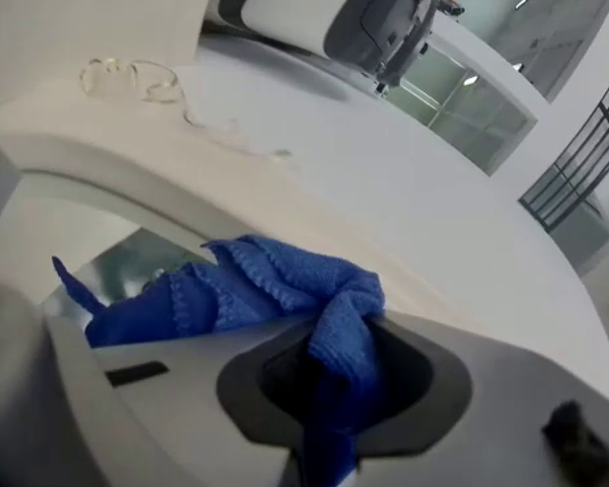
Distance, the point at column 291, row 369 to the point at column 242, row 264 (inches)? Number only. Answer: 2.2
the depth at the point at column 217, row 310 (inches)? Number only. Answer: 3.9
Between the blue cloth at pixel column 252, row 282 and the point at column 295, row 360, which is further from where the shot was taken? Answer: blue cloth at pixel column 252, row 282
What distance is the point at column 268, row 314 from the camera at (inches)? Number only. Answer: 4.1
